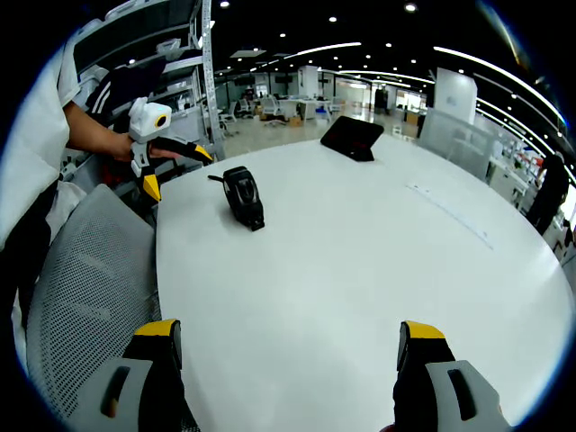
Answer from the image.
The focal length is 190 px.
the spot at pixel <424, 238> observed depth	11.1 in
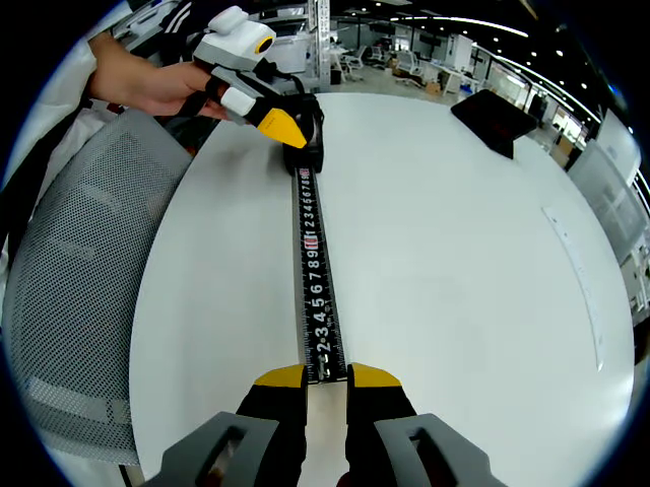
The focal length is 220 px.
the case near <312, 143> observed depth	8.4 in
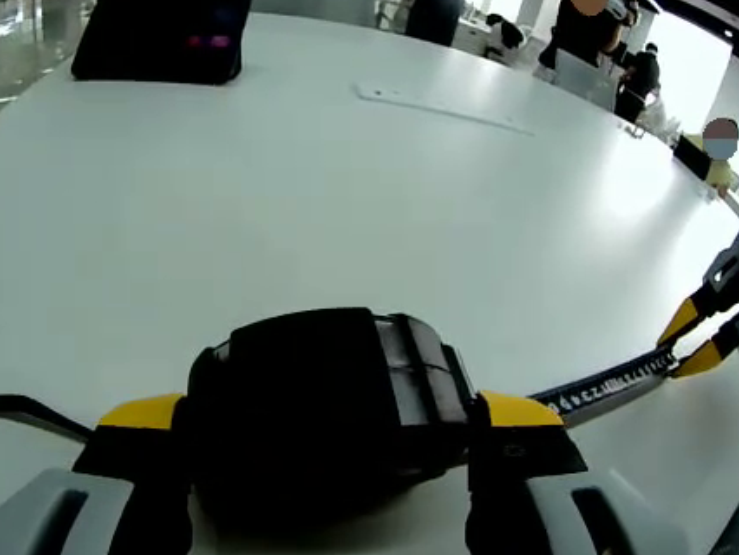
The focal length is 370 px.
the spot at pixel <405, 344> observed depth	3.5 in
